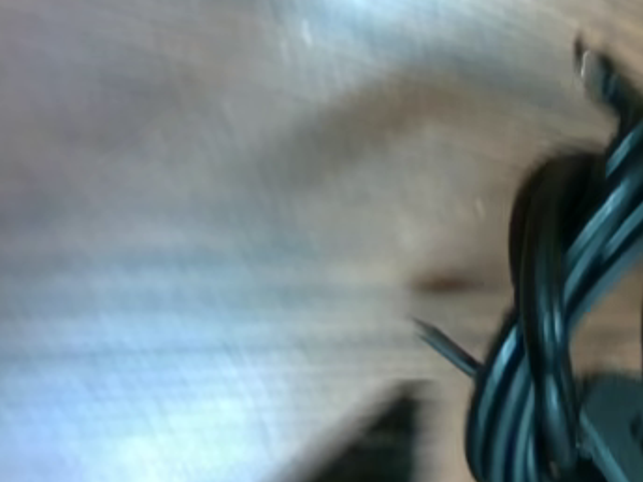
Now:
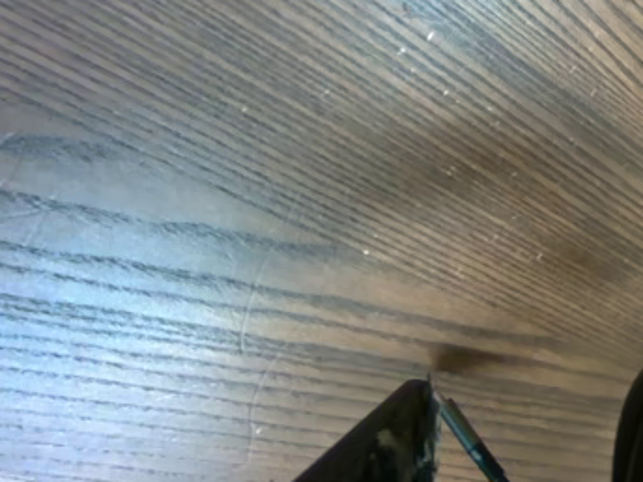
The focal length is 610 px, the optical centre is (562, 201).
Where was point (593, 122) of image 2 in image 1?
[489, 73]
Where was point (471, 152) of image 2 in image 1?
[382, 130]
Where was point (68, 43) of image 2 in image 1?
out of view
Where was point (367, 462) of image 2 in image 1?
on the gripper
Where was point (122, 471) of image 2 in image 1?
out of view
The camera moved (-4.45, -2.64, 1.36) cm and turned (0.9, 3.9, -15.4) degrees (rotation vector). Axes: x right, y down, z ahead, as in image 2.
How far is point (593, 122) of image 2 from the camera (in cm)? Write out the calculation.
Match in image 1: (489, 73)
Lens distortion: small
With the camera's turn undone = (489, 73) rotated by (-0.9, -3.9, 15.4) degrees = (483, 61)
Parallax in x = 483 − 593 = -110 px
Pixels from centre = 483 − 562 = -79 px
Depth = (focal length × move right − pixels from centre × move ahead) ÷ parallax = (610 × (-4.45) − (-79) × 1.36) ÷ (-110) = (-2714.5 − (-107.44)) ÷ (-110) = -2607.06 ÷ (-110) = 23.7 cm
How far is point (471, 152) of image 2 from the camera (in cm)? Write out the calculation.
Match in image 1: (382, 130)
Lens distortion: small
With the camera's turn undone = (382, 130) rotated by (-0.9, -3.9, 15.4) degrees = (362, 86)
Parallax in x = 362 − 471 = -109 px
Pixels from centre = 362 − 562 = -200 px
Depth = (focal length × move right − pixels from centre × move ahead) ÷ parallax = (610 × (-4.45) − (-200) × 1.36) ÷ (-109) = (-2714.5 − (-272)) ÷ (-109) = -2442.5 ÷ (-109) = 22.4 cm
